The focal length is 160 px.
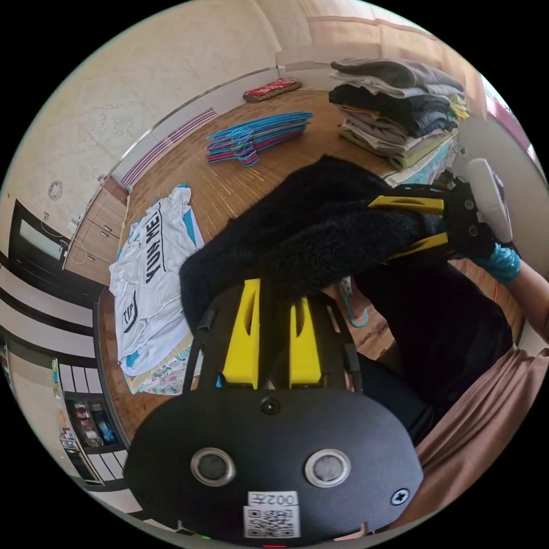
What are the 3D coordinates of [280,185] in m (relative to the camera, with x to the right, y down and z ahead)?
(0.009, -0.229, 0.360)

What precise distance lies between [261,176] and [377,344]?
2.848 ft

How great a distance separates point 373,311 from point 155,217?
3.746 ft

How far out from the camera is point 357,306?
0.66m

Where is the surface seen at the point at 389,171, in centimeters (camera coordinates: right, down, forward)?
(33.7, -32.1, 34.9)

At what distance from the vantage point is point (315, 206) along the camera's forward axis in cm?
29.1

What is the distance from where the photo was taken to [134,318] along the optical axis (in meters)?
0.42

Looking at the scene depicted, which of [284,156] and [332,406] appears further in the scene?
[284,156]

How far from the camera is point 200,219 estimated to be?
1.558 ft

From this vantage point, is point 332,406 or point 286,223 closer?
point 332,406

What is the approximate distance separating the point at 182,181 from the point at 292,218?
734 mm

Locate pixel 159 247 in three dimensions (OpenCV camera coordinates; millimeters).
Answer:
(-436, -116, 499)

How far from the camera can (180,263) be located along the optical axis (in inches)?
16.68

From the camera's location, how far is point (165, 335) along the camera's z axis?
353 mm

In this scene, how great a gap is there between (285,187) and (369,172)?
0.22m

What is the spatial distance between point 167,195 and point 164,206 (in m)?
0.15

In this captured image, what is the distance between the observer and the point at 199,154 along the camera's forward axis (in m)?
0.76

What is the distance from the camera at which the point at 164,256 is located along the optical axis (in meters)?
0.47

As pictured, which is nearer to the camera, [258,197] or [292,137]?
[258,197]

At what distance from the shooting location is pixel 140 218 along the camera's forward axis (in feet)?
2.23

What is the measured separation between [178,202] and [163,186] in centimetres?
46.7

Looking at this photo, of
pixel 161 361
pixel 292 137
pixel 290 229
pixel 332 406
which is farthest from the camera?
pixel 292 137

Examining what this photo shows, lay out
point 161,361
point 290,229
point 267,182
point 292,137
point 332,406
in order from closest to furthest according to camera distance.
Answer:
point 332,406, point 290,229, point 161,361, point 267,182, point 292,137
